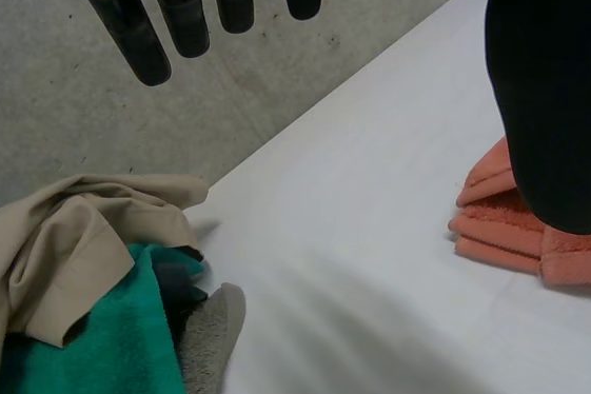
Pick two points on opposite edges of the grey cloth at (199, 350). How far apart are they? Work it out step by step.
True size ~ 3.6 cm
Edge pixels: (179, 344), (228, 359)
Apparent size = sqrt((228 - 179)**2 + (359 - 344)**2) = 51 px
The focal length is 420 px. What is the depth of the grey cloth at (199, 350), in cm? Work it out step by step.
Distance = focal length * true size / apparent size = 420 * 3.6 / 51 = 29.6 cm
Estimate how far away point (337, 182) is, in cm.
44.7
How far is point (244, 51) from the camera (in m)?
0.695
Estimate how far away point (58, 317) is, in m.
0.257
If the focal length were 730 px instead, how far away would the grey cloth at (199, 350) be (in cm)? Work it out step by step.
Distance = focal length * true size / apparent size = 730 * 3.6 / 51 = 51.5 cm
